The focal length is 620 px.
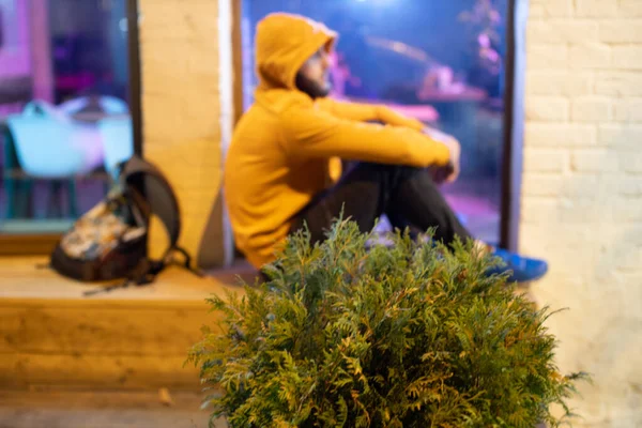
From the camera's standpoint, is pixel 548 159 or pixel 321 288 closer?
pixel 321 288

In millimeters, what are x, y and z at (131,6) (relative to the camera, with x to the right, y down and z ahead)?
(-724, -789, 2363)

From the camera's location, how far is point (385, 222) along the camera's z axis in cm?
282

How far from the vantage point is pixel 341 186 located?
1976mm

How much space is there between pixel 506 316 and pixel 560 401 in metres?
0.16

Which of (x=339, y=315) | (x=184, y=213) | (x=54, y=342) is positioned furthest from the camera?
(x=184, y=213)

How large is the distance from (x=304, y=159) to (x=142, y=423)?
0.93 meters

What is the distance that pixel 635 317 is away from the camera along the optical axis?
2.22 meters

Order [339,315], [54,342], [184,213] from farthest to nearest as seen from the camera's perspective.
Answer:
[184,213] → [54,342] → [339,315]

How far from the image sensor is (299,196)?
6.81 ft

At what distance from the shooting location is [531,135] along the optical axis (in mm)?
2199

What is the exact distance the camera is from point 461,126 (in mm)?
2785

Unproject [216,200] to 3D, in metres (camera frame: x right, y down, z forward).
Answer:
(-0.41, -0.05, 2.42)

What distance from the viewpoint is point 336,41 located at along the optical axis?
2727 mm

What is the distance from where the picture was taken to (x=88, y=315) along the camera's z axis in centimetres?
198

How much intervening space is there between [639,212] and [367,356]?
1.72 m

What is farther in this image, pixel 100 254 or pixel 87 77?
pixel 87 77

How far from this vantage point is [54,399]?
1957mm

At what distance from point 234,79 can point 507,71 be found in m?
1.09

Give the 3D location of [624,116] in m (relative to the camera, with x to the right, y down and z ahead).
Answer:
(1.06, -0.34, 2.16)

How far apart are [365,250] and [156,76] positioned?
5.43 feet

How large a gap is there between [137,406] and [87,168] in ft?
4.40

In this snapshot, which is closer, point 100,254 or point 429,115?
point 100,254
